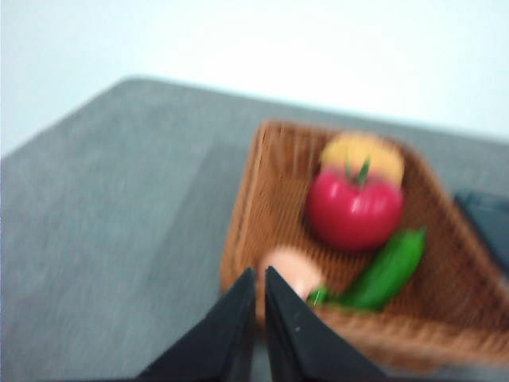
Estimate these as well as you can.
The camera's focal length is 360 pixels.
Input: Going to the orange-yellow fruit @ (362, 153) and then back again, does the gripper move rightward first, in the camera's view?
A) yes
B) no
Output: A)
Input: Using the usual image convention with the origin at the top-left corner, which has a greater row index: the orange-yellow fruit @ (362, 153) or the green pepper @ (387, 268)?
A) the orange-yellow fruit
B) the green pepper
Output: B)
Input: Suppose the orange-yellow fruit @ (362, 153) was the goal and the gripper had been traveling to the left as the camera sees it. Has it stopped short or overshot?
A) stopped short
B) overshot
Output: B)
